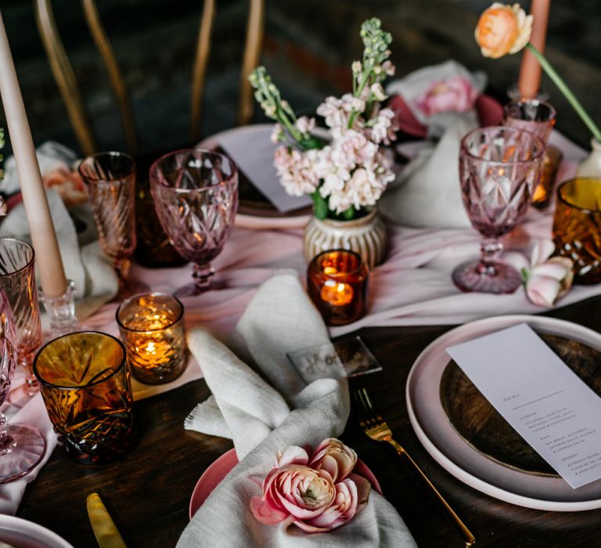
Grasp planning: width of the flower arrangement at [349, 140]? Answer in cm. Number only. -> 13.7
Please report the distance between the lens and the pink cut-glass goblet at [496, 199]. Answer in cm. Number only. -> 106.9
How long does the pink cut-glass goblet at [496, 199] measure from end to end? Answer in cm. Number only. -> 16.0
